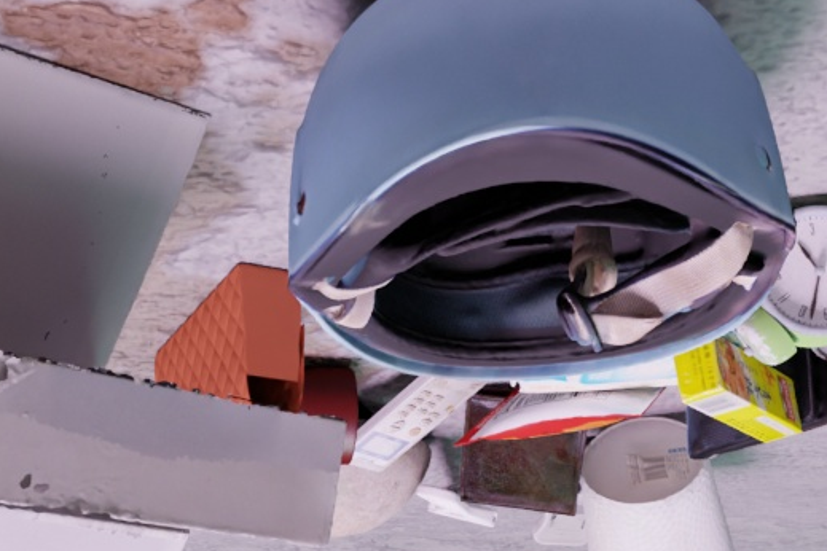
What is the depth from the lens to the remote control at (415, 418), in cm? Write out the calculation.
Edges: (350, 465), (457, 378)
Physical span across the line of sight ≈ 10.6 cm
Apparent span = sqrt((457 - 350)^2 + (465 - 378)^2) = 138 px
Focal length ≈ 1460 px
Distance from the camera = focal length * physical span / apparent span = 1460 * 10.6 / 138 = 112.1 cm
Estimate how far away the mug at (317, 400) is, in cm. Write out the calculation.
Edges: (249, 377), (353, 446)
Physical span across the line of sight ≈ 9.5 cm
Apparent span = sqrt((353 - 249)^2 + (446 - 377)^2) = 125 px
Distance from the camera = focal length * physical span / apparent span = 1460 * 9.5 / 125 = 111.0 cm
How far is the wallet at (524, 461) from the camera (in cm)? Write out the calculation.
Edges: (497, 386), (497, 507)
Physical span across the line of sight ≈ 9.8 cm
Apparent span = 507 - 386 = 121 px
Distance from the camera = focal length * physical span / apparent span = 1460 * 9.8 / 121 = 118.2 cm
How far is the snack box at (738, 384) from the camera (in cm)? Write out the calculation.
Edges: (673, 360), (801, 423)
Physical span across the line of sight ≈ 9.2 cm
Apparent span = sqrt((801 - 673)^2 + (423 - 360)^2) = 143 px
Distance from the camera = focal length * physical span / apparent span = 1460 * 9.2 / 143 = 93.9 cm
